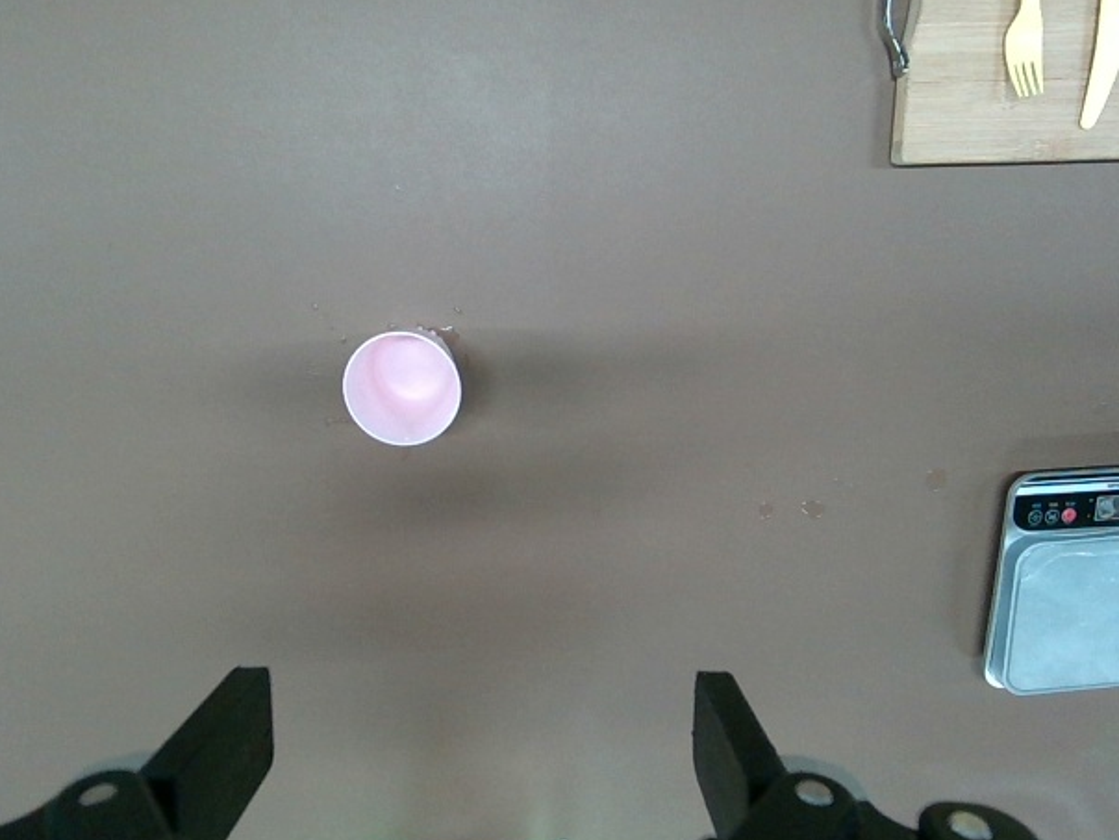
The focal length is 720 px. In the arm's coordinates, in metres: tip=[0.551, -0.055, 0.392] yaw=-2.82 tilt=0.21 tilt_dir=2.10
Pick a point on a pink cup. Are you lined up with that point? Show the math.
Pink cup: at (401, 384)
Going straight down, the gripper lands at: (493, 344)
Error right in the image ≈ -0.067 m
Error up in the image ≈ -0.022 m
Image right, in the arm's axes = (cos(yaw), sin(yaw)) = (cos(-2.82), sin(-2.82)) = (-0.949, -0.316)
Image up, in the arm's axes = (-sin(yaw), cos(yaw)) = (0.316, -0.949)
Move = error right × image right + error up × image up = -0.067 × (-0.949, -0.316) + (-0.022) × (0.316, -0.949) = (0.057, 0.042) m
New position = tip + move = (0.551, -0.055) + (0.057, 0.042) = (0.608, -0.013) m
Length of the move = √(0.057² + 0.042²) = 0.071 m
Lined up (within 0.02 m)? 0.071 ≥ 0.02, so no
